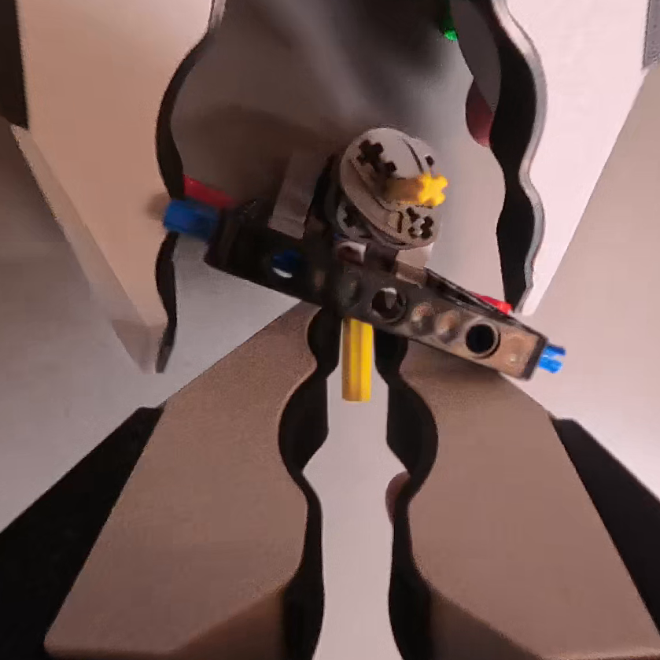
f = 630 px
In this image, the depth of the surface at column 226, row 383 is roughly 10 cm.
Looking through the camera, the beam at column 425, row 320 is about 10 cm away.
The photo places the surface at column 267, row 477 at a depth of 8 cm.
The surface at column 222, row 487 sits 8 cm from the camera.
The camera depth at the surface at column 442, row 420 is 9 cm.
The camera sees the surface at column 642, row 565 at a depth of 7 cm.
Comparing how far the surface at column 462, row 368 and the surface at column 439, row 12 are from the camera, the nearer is the surface at column 462, row 368.
